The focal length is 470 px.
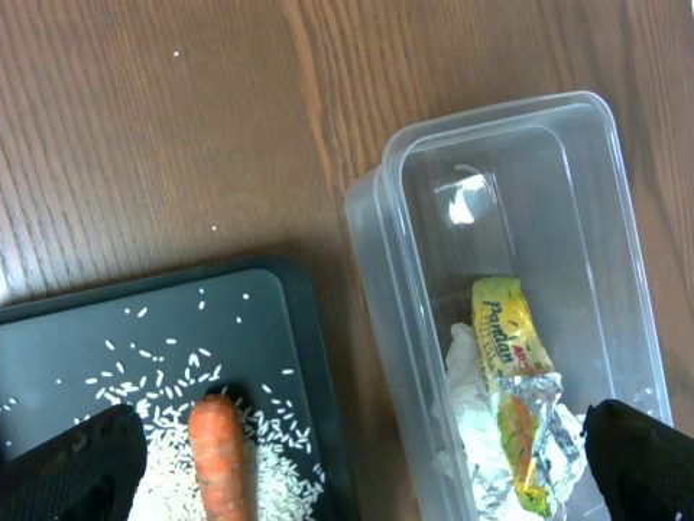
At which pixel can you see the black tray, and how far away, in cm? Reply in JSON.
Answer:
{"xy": [41, 348], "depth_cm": 25.0}

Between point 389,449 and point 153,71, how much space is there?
27.5cm

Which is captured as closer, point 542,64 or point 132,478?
point 132,478

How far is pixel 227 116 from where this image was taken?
280 mm

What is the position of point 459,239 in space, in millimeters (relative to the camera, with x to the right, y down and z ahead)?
(78, -14, 323)

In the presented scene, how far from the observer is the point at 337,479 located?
29.7 cm

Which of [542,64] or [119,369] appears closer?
[119,369]

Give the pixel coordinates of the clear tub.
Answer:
(388,248)

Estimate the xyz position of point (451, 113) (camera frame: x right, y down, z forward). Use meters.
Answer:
(0.073, -0.102, 0.324)

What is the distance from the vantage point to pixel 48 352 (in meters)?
0.252

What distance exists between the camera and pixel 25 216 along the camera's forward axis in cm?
25.0

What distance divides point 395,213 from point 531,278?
16.7cm

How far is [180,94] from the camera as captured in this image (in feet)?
0.892

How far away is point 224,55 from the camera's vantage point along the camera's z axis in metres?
0.279

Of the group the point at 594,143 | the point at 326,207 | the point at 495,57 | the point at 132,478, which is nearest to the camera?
the point at 132,478

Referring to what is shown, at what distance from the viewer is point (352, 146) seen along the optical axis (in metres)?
0.303

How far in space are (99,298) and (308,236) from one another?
0.122 metres

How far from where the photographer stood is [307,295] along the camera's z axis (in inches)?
11.05

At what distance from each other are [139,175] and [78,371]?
0.365 ft
